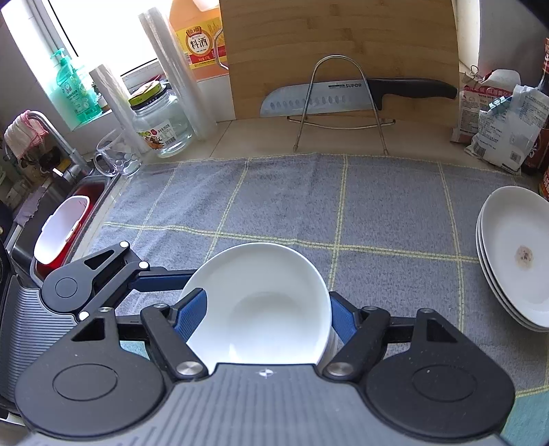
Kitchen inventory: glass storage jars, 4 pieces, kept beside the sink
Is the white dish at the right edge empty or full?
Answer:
Empty
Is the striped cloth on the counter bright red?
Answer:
No, it isn't.
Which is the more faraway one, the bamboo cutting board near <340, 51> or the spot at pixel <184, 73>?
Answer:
the spot at pixel <184, 73>
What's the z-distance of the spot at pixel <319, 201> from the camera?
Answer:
12.6 in
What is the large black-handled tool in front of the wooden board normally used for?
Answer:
It is normally used for cutting and chopping food.
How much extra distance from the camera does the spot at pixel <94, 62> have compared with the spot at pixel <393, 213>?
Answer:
8.9 in
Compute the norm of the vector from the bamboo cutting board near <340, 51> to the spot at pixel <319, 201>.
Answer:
8.6 in
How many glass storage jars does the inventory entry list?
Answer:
The entry lists 4 pieces.
